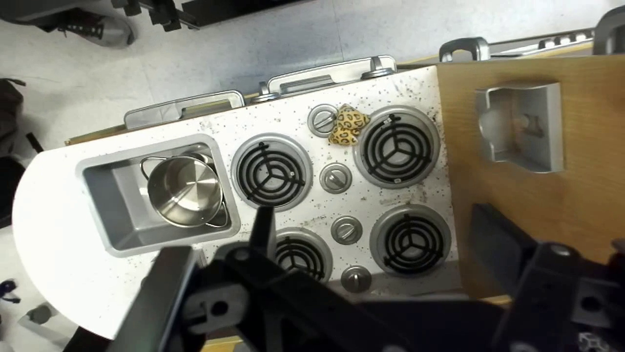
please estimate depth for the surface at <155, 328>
82 mm.

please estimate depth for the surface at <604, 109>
224 mm.

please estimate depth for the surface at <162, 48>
1071 mm.

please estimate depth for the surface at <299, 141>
564 mm.

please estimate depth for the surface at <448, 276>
596 mm.

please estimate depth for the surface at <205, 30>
1050 mm.

